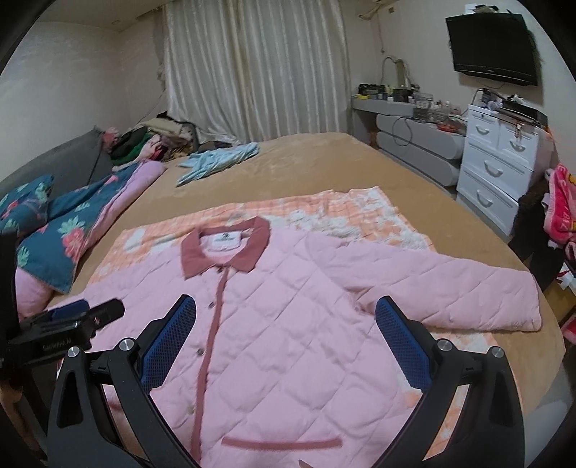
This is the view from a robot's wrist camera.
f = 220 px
The z-distance from the camera to the spot at (373, 359) is ten inches.
Comparing how far the spot at (230, 100) and the spot at (459, 137) are from the camera, the farther is the spot at (230, 100).
Measured from the camera, the closer of the spot at (315, 286) and the spot at (144, 223) is the spot at (315, 286).
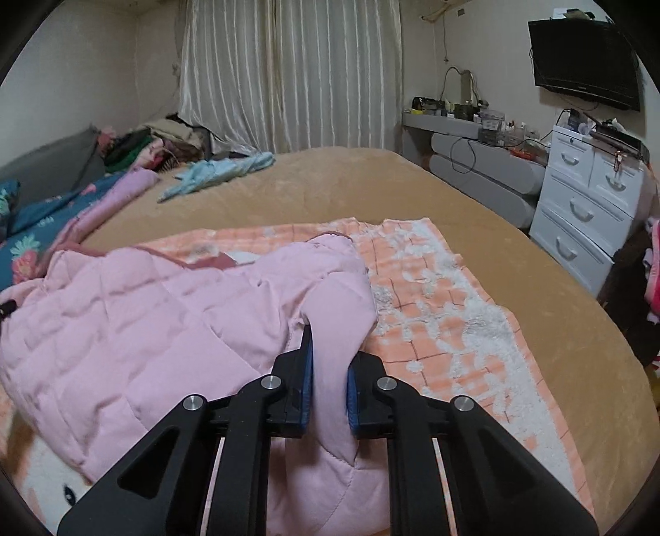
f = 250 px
The z-distance from the camera to the spot at (201, 154) is seventy-seven inches.
Comparing how far the spot at (236, 116) and the spot at (496, 342) are from the camera, the farther is the spot at (236, 116).
Measured from the camera, the closer of the spot at (440, 241) and the spot at (239, 212) is the spot at (440, 241).
